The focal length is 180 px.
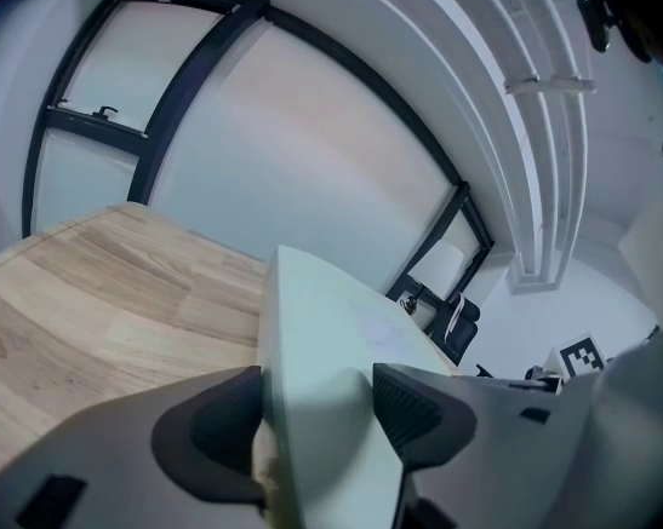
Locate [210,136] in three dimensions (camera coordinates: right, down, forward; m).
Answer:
(-0.516, -0.580, 0.627)

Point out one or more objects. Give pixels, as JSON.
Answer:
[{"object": "folder", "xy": [330, 369]}]

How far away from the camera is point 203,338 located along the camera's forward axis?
0.650 feet

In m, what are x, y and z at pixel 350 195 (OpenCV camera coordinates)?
(0.108, -0.377, 0.975)

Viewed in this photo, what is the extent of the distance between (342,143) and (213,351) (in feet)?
3.28

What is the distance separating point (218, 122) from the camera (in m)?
0.62

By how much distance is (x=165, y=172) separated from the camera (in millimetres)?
603

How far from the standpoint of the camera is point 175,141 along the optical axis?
0.57 metres

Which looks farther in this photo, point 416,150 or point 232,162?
point 416,150

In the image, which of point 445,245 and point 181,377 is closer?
point 181,377

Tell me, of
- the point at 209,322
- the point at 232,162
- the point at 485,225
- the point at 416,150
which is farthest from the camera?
the point at 485,225

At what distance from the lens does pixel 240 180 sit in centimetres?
75.3

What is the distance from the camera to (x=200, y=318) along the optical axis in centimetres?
22.2

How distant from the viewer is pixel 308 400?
0.07 metres

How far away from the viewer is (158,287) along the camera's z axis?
0.21 meters

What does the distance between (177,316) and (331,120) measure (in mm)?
998

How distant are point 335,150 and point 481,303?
1.83 m

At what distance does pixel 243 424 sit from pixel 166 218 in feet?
1.94
